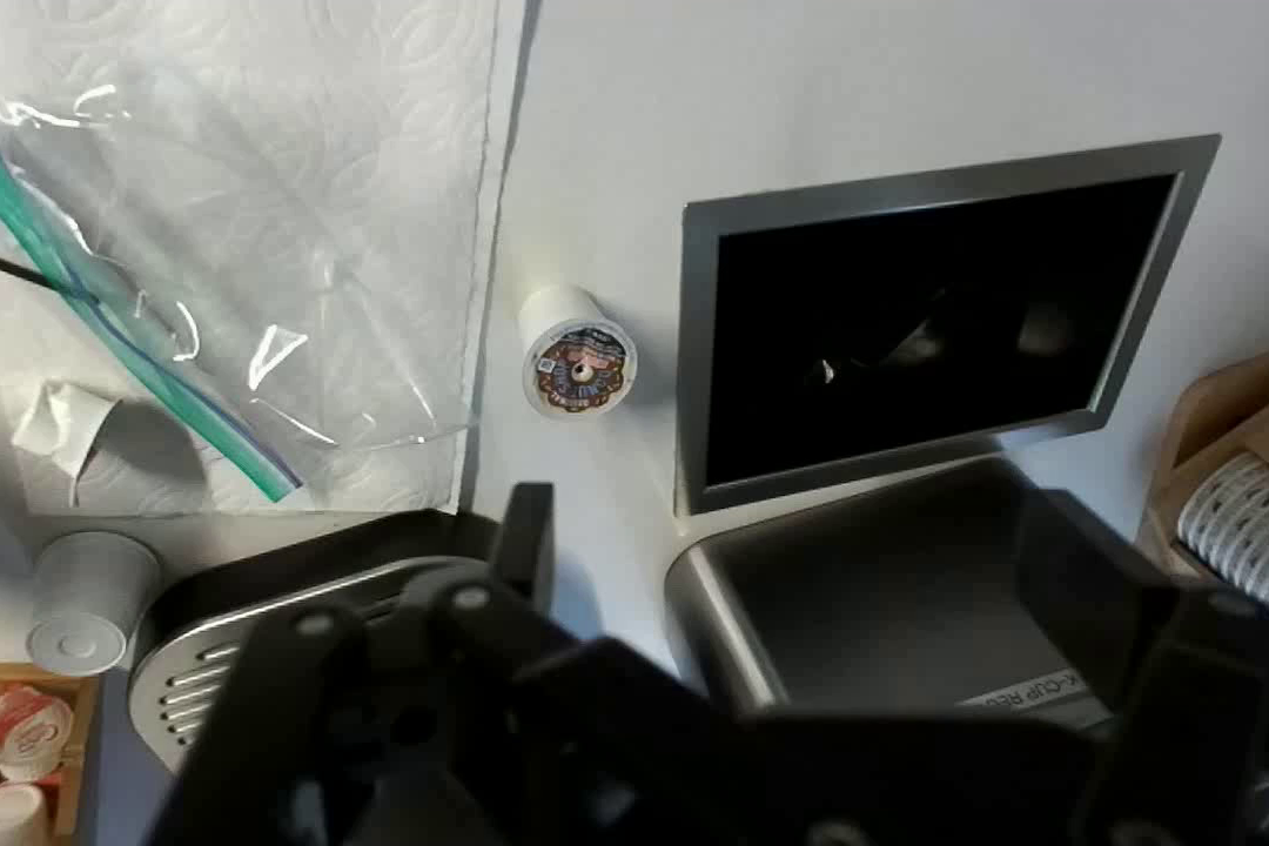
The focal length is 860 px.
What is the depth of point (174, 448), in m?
0.37
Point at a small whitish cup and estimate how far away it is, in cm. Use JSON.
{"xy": [22, 797], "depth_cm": 40.9}
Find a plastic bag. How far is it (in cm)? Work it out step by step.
Position in the image: (253, 321)
Endpoints: (122, 364), (282, 182)
Apparent size = sqrt((282 - 122)**2 + (364 - 182)**2) = 242 px
Physical size ~ 9.2 cm
Depth = focal length * physical size / apparent size = 860 * 9.2 / 242 = 32.7 cm
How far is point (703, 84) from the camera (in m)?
0.35
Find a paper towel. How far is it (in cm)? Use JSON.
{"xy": [362, 86], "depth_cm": 31.0}
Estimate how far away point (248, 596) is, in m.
0.40
